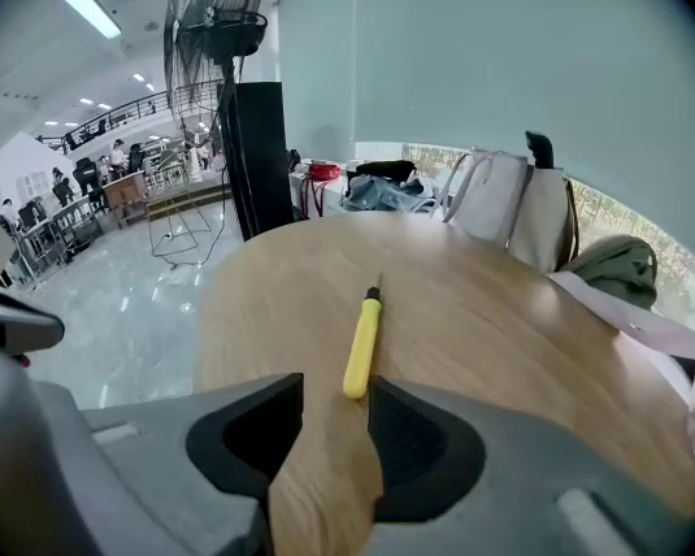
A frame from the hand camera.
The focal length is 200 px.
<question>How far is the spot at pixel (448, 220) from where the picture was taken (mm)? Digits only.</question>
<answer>471</answer>
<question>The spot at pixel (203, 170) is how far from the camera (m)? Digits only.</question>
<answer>2.776</answer>
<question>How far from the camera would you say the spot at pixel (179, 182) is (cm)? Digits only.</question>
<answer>246.4</answer>
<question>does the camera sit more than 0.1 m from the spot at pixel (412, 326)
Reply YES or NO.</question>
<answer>YES.</answer>
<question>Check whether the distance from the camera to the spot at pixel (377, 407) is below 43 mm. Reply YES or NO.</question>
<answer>NO.</answer>
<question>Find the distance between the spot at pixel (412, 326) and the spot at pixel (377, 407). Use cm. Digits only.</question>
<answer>11.8</answer>
